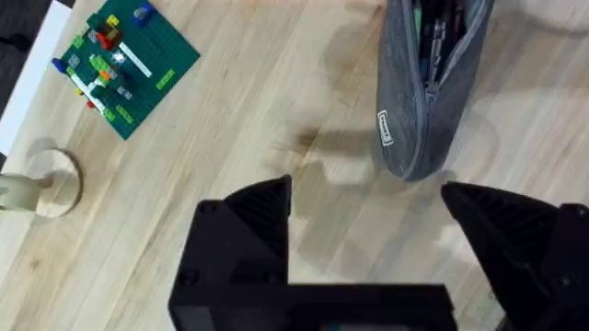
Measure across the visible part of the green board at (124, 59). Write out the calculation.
Actual size ≈ 13.9 cm
Endpoints: (86, 21), (163, 97)
Size in pixels = √((163 - 86)² + (97 - 21)²) = 108 px
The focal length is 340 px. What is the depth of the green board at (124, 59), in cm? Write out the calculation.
Depth = focal length × actual size / size in pixels = 340 × 13.9 / 108 = 43.8 cm
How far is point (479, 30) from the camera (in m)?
0.299
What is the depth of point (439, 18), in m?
0.363
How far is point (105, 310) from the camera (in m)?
0.483
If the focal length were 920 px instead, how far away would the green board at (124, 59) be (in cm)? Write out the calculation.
Depth = focal length × actual size / size in pixels = 920 × 13.9 / 108 = 118.4 cm
